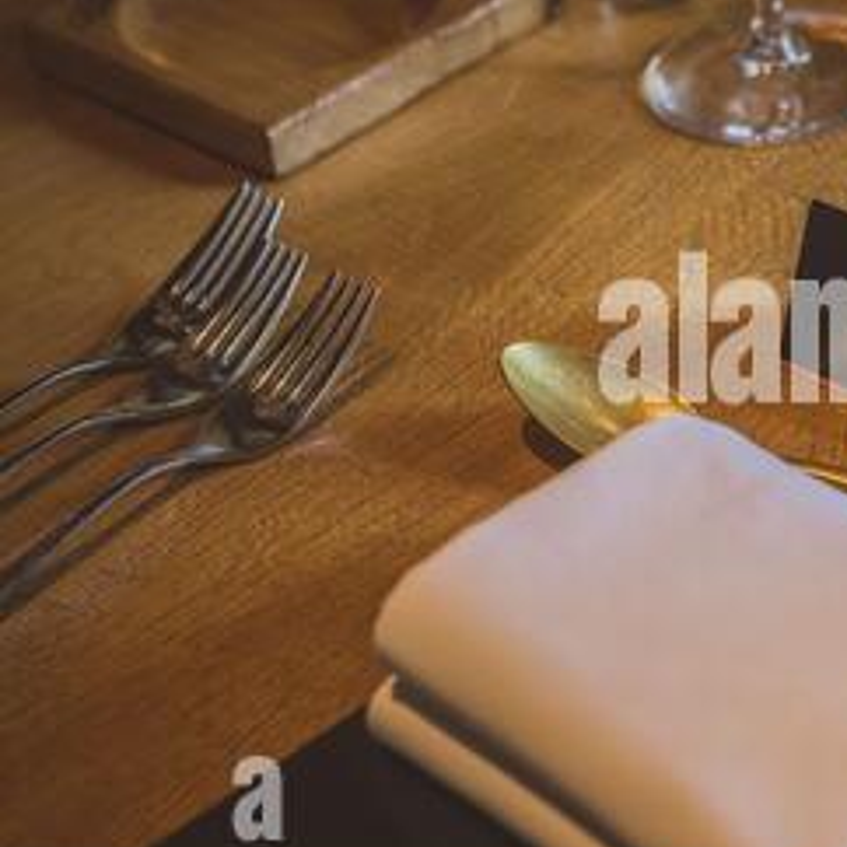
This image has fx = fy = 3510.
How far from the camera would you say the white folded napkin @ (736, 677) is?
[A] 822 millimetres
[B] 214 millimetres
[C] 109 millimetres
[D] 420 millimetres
A
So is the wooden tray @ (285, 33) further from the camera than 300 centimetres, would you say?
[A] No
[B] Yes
A
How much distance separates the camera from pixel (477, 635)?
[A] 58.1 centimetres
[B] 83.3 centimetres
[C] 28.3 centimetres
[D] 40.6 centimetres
B
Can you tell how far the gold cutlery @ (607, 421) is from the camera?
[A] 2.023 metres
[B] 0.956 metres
B
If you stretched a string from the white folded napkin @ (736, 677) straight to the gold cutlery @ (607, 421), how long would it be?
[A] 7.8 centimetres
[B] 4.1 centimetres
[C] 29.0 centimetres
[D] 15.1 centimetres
D
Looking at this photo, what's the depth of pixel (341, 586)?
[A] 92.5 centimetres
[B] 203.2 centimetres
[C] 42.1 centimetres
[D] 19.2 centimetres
A
